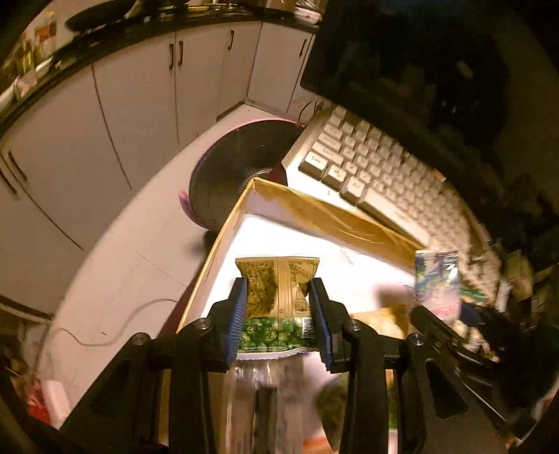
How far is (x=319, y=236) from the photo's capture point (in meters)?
0.197

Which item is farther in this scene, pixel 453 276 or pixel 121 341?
pixel 121 341

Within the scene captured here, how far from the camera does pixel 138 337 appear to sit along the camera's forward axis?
0.064 metres

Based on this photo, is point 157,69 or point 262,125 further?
point 157,69

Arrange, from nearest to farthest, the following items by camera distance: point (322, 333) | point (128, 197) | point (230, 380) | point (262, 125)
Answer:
point (322, 333) → point (230, 380) → point (262, 125) → point (128, 197)

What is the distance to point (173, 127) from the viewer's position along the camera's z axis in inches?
35.13

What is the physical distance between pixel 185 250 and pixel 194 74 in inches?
32.93

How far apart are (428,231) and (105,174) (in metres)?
0.989

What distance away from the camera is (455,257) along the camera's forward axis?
0.138 metres

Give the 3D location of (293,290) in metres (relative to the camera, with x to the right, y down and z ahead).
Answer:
(0.009, 0.032, 0.112)

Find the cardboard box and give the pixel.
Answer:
[328, 213]

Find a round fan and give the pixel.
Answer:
(237, 174)

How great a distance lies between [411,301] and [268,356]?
184mm

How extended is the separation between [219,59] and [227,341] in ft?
4.101

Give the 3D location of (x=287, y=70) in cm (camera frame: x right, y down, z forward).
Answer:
(6.4, -104.4, 111.5)

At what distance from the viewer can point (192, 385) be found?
0.047 m

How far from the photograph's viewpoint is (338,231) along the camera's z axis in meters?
0.188

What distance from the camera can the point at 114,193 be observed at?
73.4cm

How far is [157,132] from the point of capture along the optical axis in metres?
0.808
